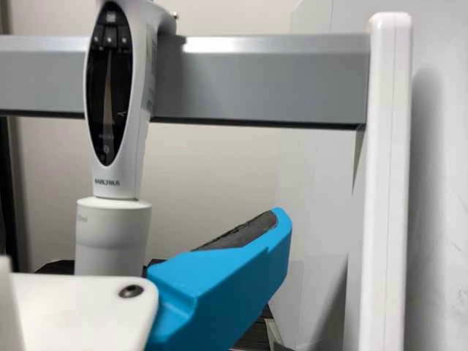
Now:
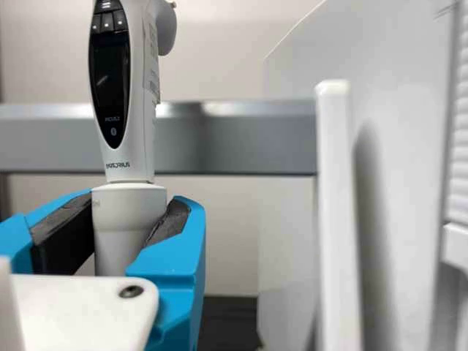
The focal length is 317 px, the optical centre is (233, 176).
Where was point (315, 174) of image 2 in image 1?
[362, 126]
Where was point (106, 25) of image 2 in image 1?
moved
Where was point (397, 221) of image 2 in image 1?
[458, 184]
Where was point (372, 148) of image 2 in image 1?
[431, 98]
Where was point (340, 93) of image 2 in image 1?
[402, 26]
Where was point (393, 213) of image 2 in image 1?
[452, 176]
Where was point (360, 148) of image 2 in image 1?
[413, 99]
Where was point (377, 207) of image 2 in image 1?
[431, 168]
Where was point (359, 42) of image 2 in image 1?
out of view
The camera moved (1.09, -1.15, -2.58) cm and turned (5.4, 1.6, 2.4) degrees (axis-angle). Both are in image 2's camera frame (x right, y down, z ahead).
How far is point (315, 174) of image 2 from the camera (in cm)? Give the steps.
Match in image 1: (362, 126)
Lens distortion: small
Without the rotation = (362, 126) rotated by (-5.4, -1.6, -2.4) degrees = (349, 152)
Parallax in x = 349 - 315 = 34 px
Pixels from centre = 349 - 233 = 116 px
Depth = (focal length * move right - pixels from centre * move ahead) / parallax = (317 * 1.09 - 116 * (-2.58)) / 34 = (345.53 - (-299.28)) / 34 = 644.81 / 34 = 19.0 cm
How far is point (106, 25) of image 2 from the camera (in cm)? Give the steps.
Match in image 1: it moved, so can't triangulate
Depth ≈ 10.5 cm
